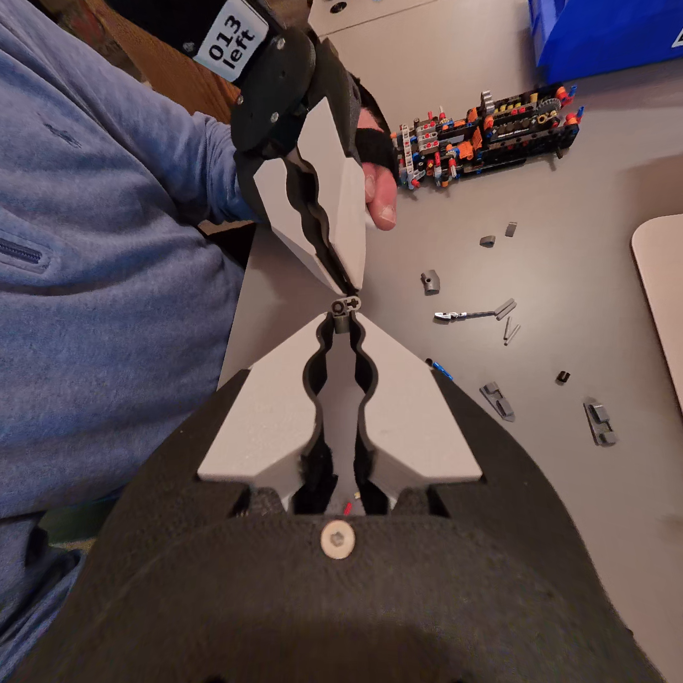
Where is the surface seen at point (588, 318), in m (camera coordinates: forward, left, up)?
(0.274, -0.236, 0.022)

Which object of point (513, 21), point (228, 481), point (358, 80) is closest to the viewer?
point (228, 481)

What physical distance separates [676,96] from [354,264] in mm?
461

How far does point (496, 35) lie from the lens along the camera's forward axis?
42.1cm

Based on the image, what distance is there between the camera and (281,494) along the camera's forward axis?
71 mm

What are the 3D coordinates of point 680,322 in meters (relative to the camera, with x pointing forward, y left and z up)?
(0.249, -0.295, 0.016)

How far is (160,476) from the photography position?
63mm

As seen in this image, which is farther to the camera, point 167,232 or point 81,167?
point 167,232

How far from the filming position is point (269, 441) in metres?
0.071

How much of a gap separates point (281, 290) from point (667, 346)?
1.291 ft

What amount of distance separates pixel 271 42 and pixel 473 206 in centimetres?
26.5

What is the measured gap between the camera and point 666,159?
298 mm

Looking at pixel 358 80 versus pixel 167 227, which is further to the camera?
pixel 167 227

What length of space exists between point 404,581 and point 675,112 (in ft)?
1.727

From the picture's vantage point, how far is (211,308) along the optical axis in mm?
368

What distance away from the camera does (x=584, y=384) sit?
0.258 meters

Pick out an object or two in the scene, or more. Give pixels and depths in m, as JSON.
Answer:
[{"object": "tabletop", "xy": [612, 505], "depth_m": 0.227}, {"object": "half-built model", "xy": [491, 136], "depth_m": 0.332}, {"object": "small grey connector", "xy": [340, 321], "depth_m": 0.141}]

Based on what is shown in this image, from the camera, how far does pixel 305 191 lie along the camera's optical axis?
17.8 centimetres
